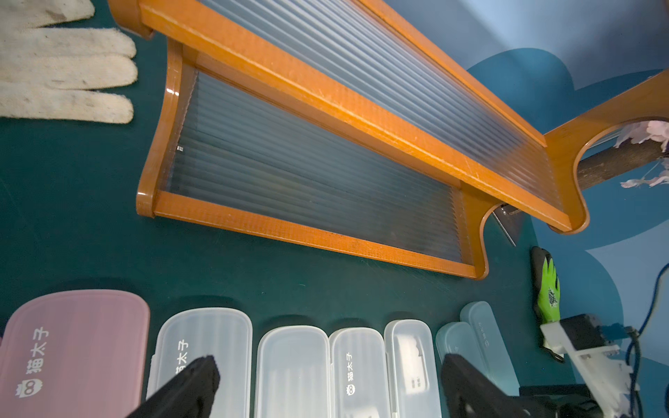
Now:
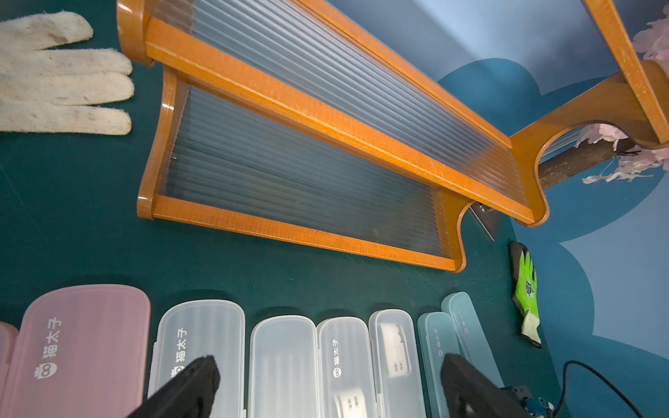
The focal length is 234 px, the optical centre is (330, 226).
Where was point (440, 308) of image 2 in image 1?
[459, 318]
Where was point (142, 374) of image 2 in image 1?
[138, 391]
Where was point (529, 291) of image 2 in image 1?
[552, 300]
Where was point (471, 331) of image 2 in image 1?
[492, 343]
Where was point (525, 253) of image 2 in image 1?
[548, 260]
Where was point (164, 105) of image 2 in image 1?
[168, 90]
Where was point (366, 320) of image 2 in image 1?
[381, 331]
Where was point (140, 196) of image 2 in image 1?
[140, 192]
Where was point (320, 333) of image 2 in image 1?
[333, 345]
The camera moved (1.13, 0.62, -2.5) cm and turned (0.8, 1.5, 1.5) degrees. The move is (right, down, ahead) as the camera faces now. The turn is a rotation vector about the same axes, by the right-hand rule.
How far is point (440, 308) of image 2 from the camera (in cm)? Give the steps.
Same point in image 1: (459, 318)
Lens distortion: small
Without the rotation = (459, 318) rotated by (-0.8, -1.5, -1.5) degrees = (454, 317)
Disparity in x = 454 - 440 = 14 px
Pixels from centre = 454 - 330 = 124 px
Depth = (focal length * move right - pixels from centre * move ahead) / disparity = (234 * 1.13 - 124 * (-2.5)) / 14 = (264.42 - (-310)) / 14 = 574.42 / 14 = 41.0 cm
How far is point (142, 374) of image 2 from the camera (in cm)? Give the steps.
Same point in image 1: (138, 391)
Lens distortion: small, but non-square pixels can throw off triangulation
Estimated depth: about 19.0 cm
